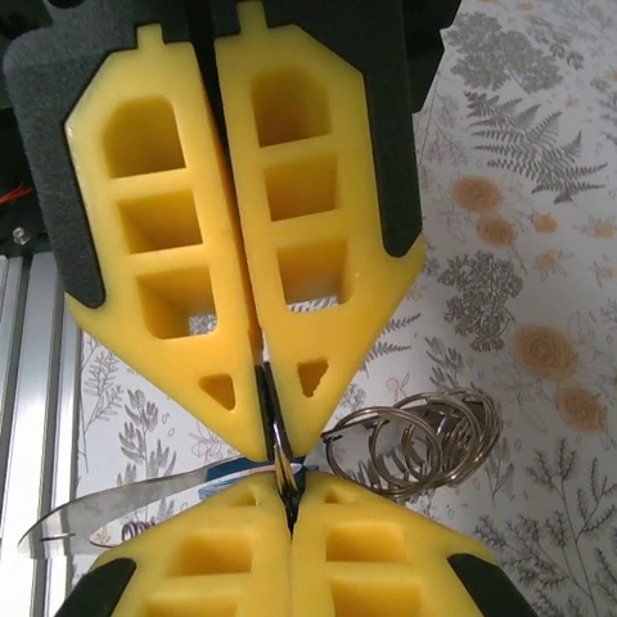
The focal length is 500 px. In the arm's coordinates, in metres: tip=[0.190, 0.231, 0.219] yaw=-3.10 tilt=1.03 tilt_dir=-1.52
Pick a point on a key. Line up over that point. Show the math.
Key: pixel (284, 477)
Spot straight below the gripper: (295, 591)
Gap right in the image ≈ 0.000 m
Gap up in the image ≈ 0.000 m
Image right, in the arm's axes = (cos(yaw), sin(yaw)) = (cos(-3.10), sin(-3.10)) = (-0.999, -0.042)
Image up, in the arm's axes = (-sin(yaw), cos(yaw)) = (0.042, -0.999)
Move = gap right * image right + gap up * image up = 0.000 * (-0.999, -0.042) + 0.000 * (0.042, -0.999) = (0.000, 0.000) m
New position = tip + move = (0.190, 0.231) + (0.000, 0.000) = (0.190, 0.231) m
Length of the move = sqrt(0.000^2 + 0.000^2) = 0.000 m
Lined up before the move (within 0.02 m)? 0.000 < 0.02, so yes
